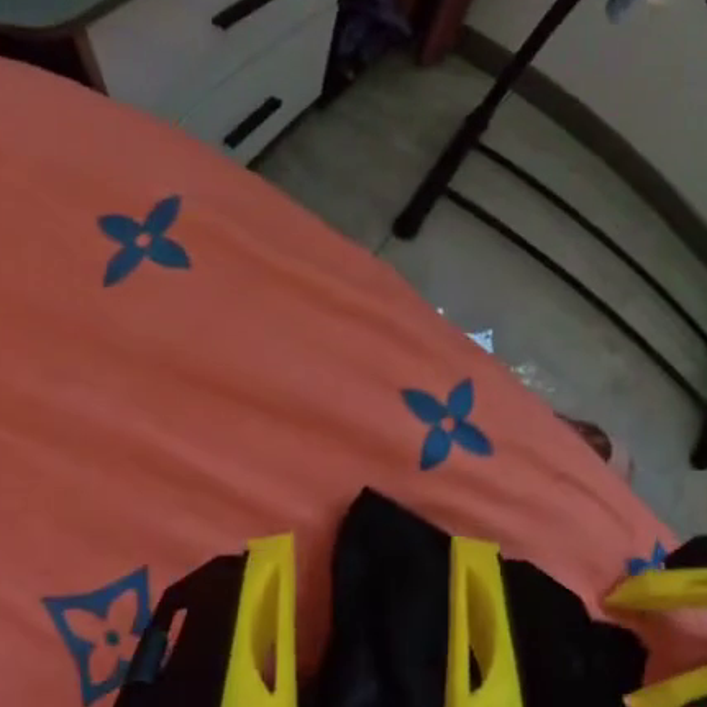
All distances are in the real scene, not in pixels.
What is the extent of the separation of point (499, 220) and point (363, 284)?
4.098ft

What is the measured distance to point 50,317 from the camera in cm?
27.6

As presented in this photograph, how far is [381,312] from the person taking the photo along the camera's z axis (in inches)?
13.15

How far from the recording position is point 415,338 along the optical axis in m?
0.334

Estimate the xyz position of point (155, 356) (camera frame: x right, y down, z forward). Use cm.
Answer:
(-12.3, -0.4, 28.2)

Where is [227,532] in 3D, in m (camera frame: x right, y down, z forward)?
(-0.078, 0.105, 0.260)

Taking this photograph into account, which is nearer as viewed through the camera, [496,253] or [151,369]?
[151,369]

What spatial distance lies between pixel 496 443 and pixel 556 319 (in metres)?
1.209

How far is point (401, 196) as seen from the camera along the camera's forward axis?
1392 millimetres

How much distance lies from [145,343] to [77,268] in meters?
0.077

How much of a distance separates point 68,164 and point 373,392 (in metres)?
0.287

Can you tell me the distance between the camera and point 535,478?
0.320m

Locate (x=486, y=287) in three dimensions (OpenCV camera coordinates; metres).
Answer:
(0.380, -0.206, 1.365)

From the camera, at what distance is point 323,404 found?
0.968 feet

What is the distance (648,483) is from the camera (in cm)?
132.3

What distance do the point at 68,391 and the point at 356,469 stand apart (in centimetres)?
19.3

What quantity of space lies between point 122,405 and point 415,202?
3.993 feet

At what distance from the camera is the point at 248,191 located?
351mm

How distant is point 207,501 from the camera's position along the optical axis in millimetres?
264

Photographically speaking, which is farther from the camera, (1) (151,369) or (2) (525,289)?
(2) (525,289)

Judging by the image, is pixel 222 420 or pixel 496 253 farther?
pixel 496 253
